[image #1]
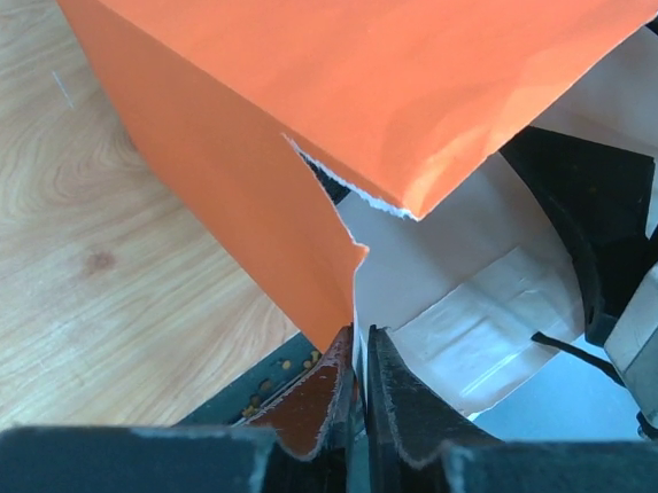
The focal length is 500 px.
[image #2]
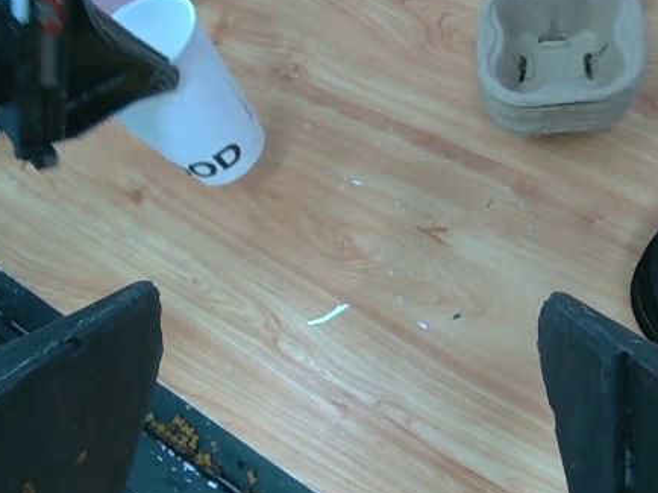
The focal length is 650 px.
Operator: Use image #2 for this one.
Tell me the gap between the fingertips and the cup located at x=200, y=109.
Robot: 0.28 meters.
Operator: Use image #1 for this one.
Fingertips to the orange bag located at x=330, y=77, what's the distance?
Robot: 0.07 meters, roughly.
